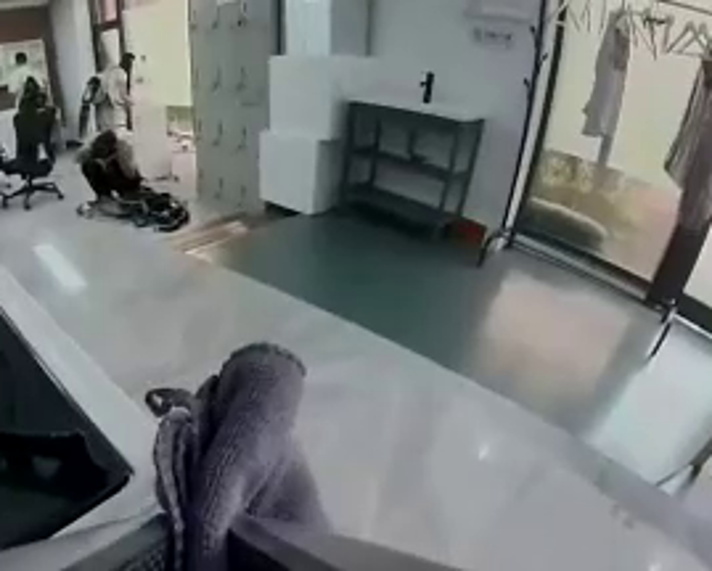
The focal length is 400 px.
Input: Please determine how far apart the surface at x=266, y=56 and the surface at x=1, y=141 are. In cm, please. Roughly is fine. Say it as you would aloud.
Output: Three hundred three centimetres
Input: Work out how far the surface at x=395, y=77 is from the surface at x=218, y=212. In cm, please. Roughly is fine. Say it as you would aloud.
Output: One hundred fifty-eight centimetres
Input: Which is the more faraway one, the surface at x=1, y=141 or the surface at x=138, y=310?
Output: The surface at x=1, y=141
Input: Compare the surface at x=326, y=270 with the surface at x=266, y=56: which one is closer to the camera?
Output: The surface at x=326, y=270
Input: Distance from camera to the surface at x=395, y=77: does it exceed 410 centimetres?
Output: No
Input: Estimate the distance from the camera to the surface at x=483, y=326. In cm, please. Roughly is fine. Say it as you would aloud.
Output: One hundred eighty centimetres
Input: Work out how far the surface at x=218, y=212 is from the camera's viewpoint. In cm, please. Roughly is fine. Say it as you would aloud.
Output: Two hundred ninety-eight centimetres
